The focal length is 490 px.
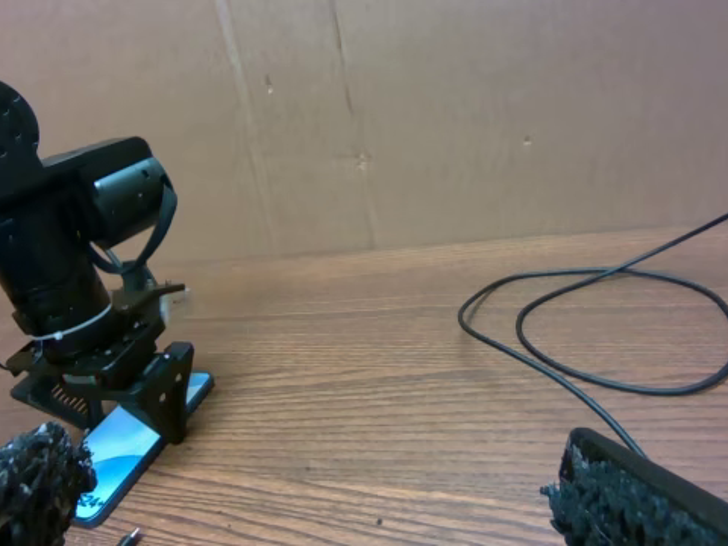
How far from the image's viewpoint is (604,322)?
1.398ft

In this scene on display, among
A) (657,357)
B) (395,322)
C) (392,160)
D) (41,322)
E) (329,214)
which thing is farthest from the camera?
(329,214)

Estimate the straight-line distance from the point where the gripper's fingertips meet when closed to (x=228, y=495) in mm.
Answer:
270

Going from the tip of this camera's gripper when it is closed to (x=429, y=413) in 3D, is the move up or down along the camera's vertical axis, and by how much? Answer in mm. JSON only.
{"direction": "down", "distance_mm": 68}

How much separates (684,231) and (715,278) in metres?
0.106

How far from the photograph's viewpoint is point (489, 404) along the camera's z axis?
362 millimetres

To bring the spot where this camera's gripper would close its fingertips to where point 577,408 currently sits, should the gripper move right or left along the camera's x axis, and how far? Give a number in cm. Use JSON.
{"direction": "right", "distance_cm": 15.1}

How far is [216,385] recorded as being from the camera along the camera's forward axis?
0.437 meters

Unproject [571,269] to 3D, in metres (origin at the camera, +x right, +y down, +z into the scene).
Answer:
(0.209, -0.004, 0.517)

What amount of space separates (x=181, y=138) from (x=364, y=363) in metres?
0.422

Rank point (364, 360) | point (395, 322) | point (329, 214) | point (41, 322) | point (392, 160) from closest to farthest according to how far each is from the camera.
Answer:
point (41, 322) → point (364, 360) → point (395, 322) → point (392, 160) → point (329, 214)

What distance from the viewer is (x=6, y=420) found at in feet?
1.453

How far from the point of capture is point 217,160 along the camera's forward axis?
65.1cm

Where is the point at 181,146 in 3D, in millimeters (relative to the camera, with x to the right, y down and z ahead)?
(-251, -174, 655)

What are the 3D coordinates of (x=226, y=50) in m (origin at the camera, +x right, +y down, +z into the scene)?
(-0.168, -0.271, 0.586)

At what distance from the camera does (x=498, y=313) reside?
1.534ft

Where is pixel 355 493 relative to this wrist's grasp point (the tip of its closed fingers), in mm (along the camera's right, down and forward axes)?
(2, 104, 215)

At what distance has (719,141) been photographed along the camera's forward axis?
0.522m

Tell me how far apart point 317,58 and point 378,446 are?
439 millimetres

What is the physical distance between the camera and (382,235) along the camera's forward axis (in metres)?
0.648

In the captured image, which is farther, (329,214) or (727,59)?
(329,214)

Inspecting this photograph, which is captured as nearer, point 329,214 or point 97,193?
point 97,193

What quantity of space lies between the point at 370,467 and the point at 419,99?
40.9cm

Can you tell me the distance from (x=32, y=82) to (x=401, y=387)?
676mm

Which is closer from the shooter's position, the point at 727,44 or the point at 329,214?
the point at 727,44

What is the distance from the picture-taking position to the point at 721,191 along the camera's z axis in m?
0.542

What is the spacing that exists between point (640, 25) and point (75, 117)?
704 millimetres
